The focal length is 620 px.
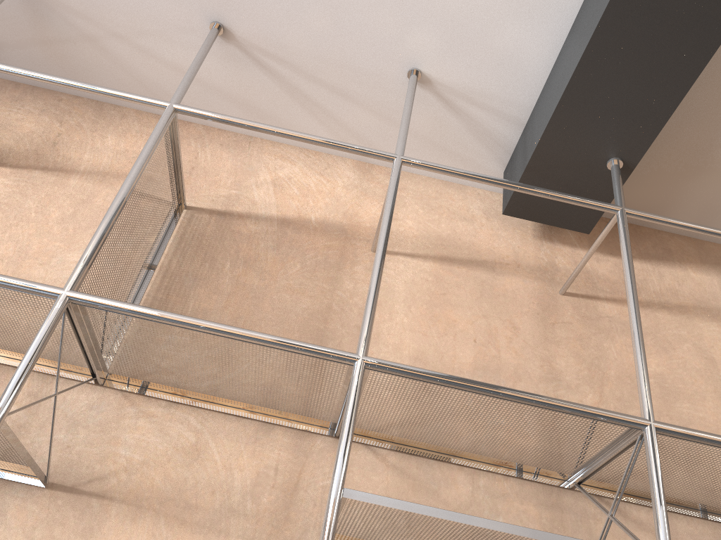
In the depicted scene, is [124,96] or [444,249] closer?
[124,96]

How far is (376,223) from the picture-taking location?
1.88 m

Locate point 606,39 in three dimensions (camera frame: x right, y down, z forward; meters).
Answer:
(0.55, -0.51, 1.39)

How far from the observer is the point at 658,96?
58.1 inches

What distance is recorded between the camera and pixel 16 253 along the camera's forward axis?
5.34ft

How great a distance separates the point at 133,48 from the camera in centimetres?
184

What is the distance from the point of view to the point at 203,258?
171 centimetres

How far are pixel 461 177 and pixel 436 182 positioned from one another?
506 mm

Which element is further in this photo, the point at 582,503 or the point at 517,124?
the point at 517,124

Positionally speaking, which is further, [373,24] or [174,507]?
[373,24]

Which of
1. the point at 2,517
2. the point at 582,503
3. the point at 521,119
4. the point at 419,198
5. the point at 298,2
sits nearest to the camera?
the point at 2,517

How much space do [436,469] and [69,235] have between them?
114 centimetres

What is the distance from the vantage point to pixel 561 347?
1713mm

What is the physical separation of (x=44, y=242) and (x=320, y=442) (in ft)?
2.98

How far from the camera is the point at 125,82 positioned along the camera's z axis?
194 cm

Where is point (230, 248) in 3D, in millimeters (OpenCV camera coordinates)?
(-363, -56, 1743)

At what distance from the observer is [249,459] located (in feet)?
4.60

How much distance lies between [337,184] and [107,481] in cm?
106

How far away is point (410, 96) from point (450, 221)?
439 mm

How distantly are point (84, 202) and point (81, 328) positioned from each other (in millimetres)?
643

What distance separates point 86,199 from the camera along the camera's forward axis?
69.6 inches

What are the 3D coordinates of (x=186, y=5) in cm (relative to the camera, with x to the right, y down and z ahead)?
(-47, -72, 170)

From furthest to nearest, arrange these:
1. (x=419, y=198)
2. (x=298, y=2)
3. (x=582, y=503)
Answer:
(x=419, y=198), (x=298, y=2), (x=582, y=503)
